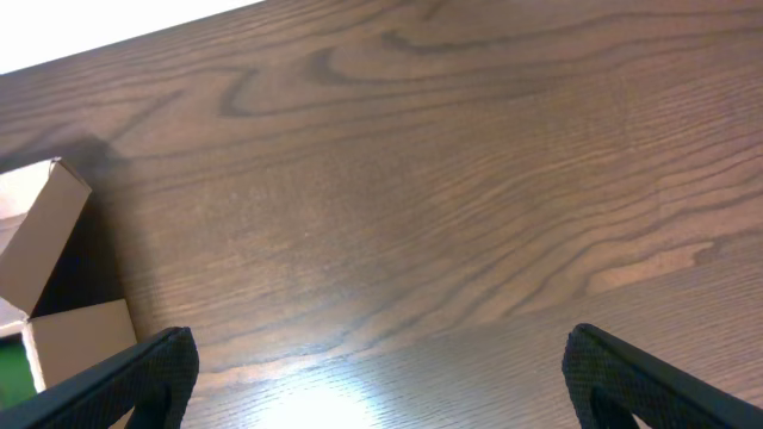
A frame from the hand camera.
The gap between the jaw tips and the lid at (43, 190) is about 348 millimeters.
